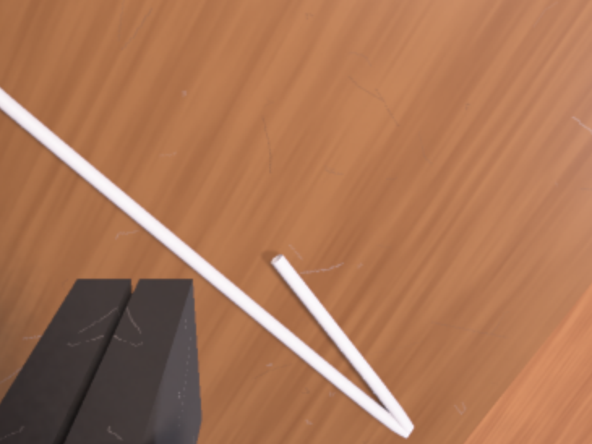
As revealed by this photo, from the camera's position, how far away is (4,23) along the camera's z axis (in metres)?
0.314

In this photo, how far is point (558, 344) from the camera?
0.380 metres

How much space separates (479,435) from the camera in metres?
0.403

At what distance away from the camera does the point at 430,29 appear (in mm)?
316

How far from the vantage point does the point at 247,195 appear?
0.345 m

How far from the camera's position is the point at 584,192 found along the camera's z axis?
346 millimetres

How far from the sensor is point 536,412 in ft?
1.304

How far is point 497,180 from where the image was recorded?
0.343 meters
